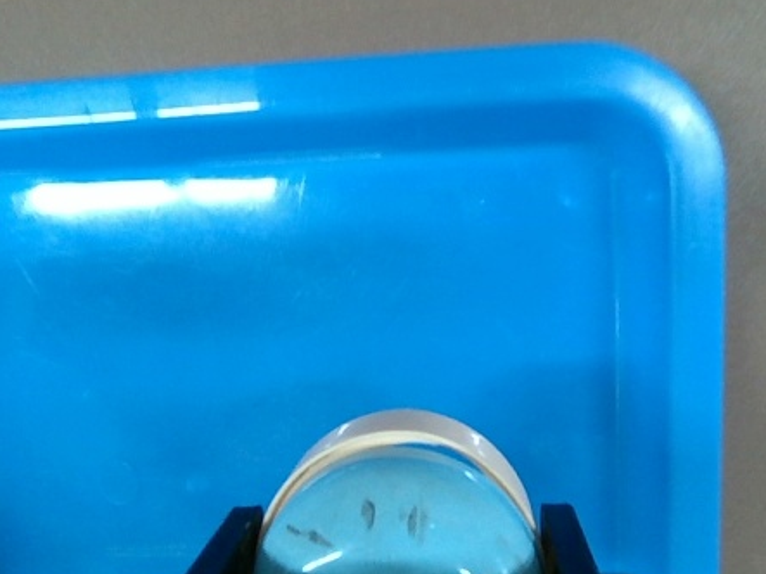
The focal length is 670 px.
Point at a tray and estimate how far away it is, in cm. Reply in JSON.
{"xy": [675, 268], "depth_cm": 17.2}
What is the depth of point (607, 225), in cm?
19.9
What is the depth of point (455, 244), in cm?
20.6
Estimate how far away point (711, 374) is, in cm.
17.5
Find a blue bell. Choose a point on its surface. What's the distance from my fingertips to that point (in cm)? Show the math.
Where the fingertips would meet: at (401, 531), depth ≈ 16.4 cm
Blue bell: at (400, 562), depth ≈ 11.6 cm
Ahead = object depth − fingertip depth = 11.6 − 16.4 = -4.8 cm
Right of the fingertips ≈ 0.3 cm
Down from the fingertips ≈ -1.2 cm
Distance = √(ahead² + right² + down²) = √((-4.8)² + 0.3² + (-1.2)²) = 5.0 cm
